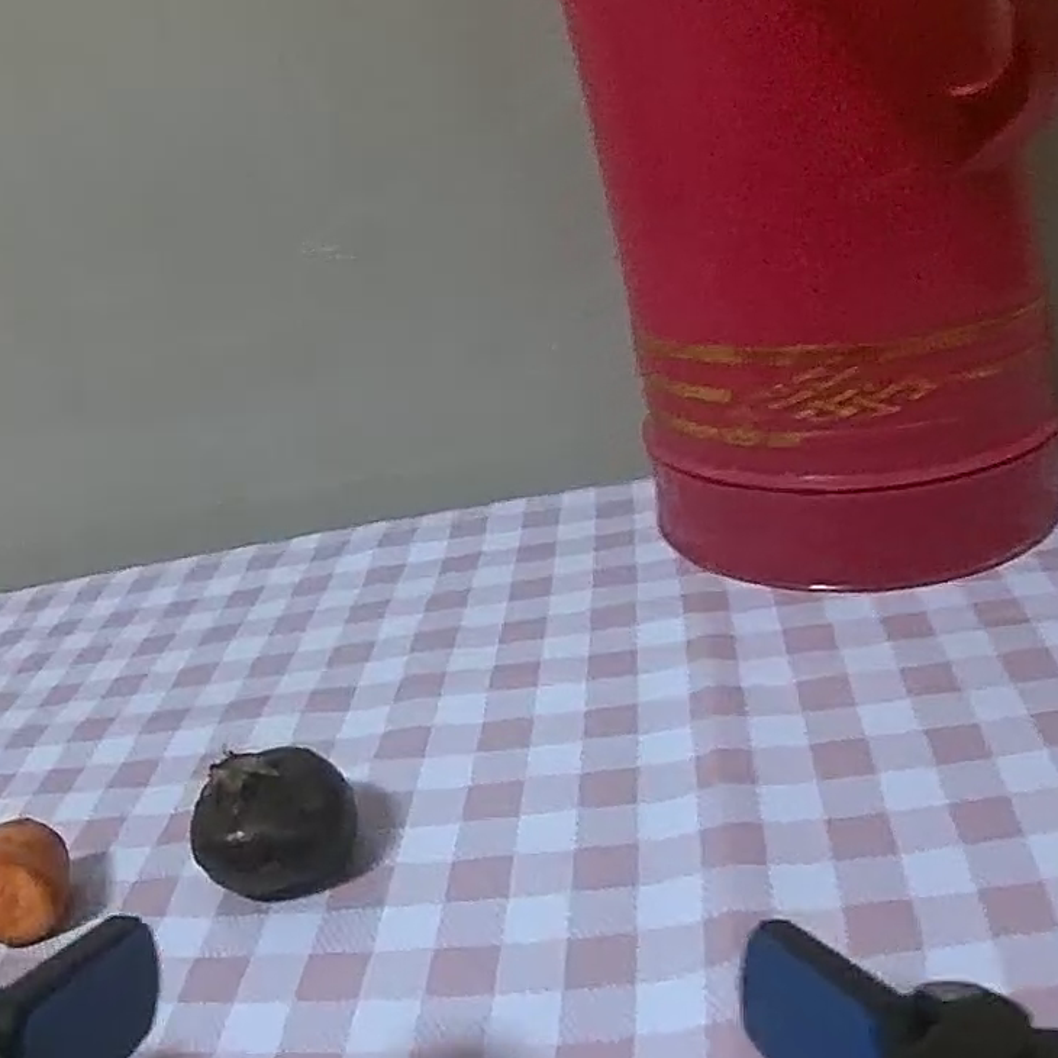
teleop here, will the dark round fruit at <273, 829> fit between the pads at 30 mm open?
No
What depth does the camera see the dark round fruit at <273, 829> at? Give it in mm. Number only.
250
